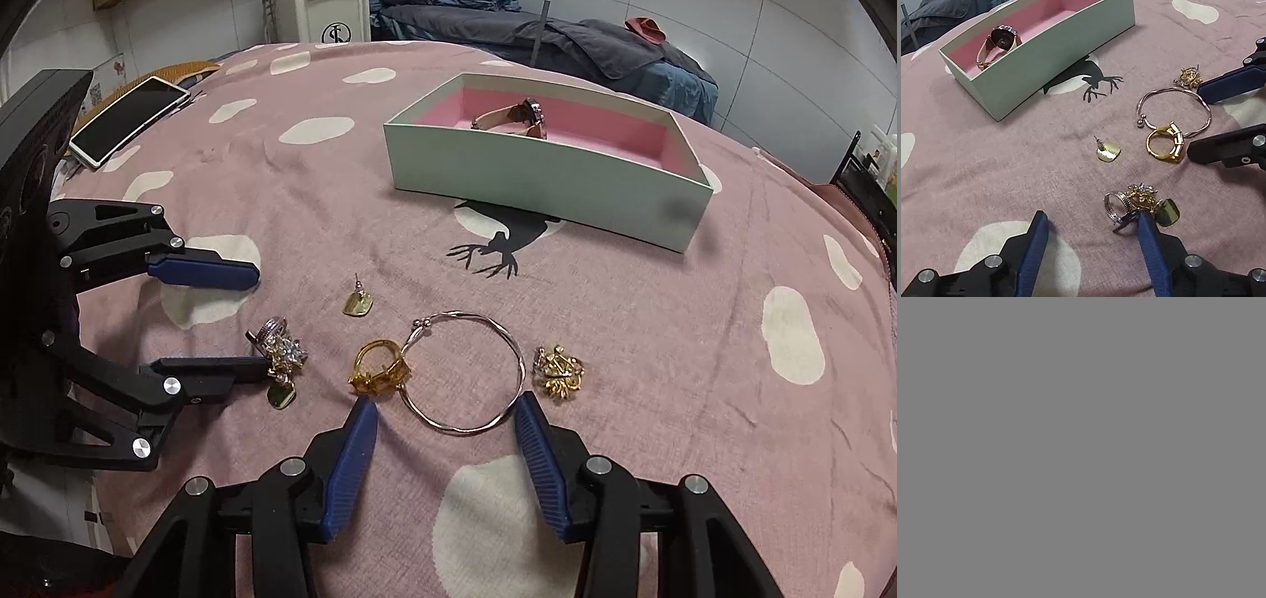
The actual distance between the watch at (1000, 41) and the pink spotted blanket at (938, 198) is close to 20.7 cm.
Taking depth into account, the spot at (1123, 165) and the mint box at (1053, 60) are 12.2 cm apart.
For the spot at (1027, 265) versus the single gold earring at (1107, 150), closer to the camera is the spot at (1027, 265).
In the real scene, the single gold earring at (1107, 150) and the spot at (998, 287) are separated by 10.5 cm, point to point.
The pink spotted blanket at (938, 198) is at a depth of 14.4 cm.
